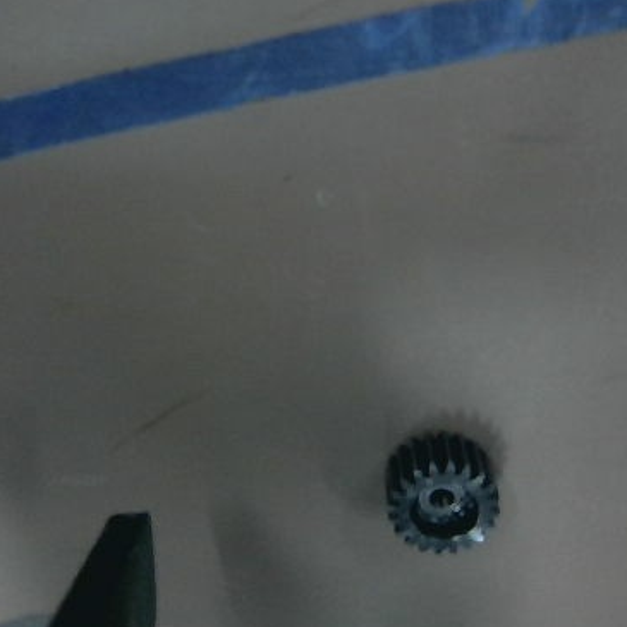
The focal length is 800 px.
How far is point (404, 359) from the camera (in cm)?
16.2
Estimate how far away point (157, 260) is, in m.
0.155
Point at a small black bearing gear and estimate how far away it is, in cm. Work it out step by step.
Location: (440, 488)
Endpoints: (443, 433), (443, 552)
Size in the image = 552 - 433 = 119 px
Actual size: about 2.6 cm
Depth = focal length * actual size / size in the image = 800 * 2.6 / 119 = 17.5 cm
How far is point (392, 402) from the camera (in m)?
0.165
